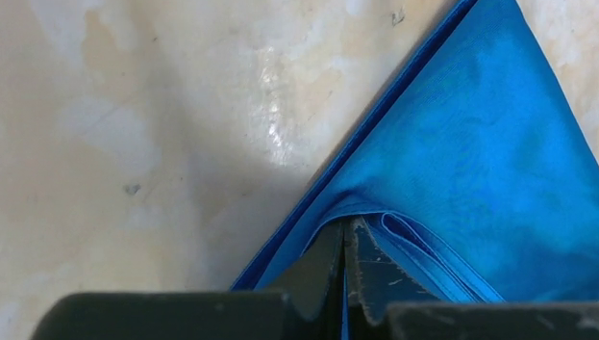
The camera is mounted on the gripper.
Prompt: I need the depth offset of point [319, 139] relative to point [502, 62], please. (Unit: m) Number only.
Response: -0.023

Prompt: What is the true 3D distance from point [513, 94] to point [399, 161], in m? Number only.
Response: 0.064

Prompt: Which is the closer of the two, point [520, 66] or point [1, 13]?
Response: point [1, 13]

